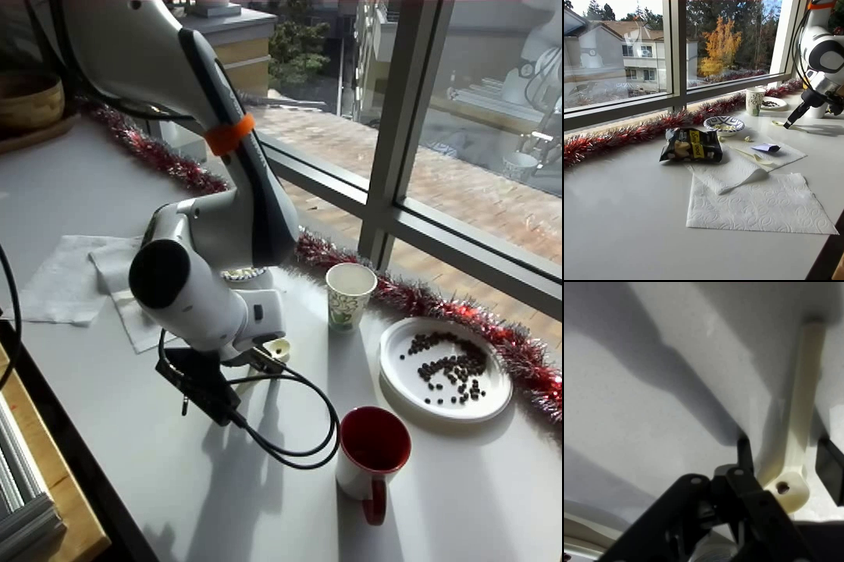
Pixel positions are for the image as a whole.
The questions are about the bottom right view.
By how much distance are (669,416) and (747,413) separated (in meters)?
0.041

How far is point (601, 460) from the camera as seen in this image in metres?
0.186

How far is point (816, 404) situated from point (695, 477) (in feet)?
0.233

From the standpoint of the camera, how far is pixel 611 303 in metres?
0.112

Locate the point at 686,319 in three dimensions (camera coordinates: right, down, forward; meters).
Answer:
(-0.007, -0.040, 0.114)

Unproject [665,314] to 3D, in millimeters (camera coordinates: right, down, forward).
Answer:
(-15, -42, 113)

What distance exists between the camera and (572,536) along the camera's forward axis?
0.262m

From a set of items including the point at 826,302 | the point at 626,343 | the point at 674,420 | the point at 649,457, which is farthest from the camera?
the point at 649,457

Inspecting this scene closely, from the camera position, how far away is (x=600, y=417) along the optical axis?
158 mm

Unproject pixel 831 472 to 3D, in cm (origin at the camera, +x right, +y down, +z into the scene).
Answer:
(6.5, 2.6, 13.9)

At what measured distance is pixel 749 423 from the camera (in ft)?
0.500

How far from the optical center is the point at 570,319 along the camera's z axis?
0.390 feet

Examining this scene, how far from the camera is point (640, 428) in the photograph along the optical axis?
16.2cm

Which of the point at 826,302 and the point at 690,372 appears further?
the point at 690,372

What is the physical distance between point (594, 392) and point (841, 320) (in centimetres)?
11.6

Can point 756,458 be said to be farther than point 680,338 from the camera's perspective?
Yes

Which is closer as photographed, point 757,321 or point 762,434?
point 757,321

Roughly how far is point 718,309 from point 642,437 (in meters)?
0.088

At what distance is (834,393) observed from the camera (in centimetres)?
13.4

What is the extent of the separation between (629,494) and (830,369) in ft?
0.533

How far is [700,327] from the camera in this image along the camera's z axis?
116 mm

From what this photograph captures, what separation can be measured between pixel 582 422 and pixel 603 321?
65mm

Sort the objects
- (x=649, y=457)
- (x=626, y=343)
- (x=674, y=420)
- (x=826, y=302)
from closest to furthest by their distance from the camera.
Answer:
(x=826, y=302)
(x=626, y=343)
(x=674, y=420)
(x=649, y=457)
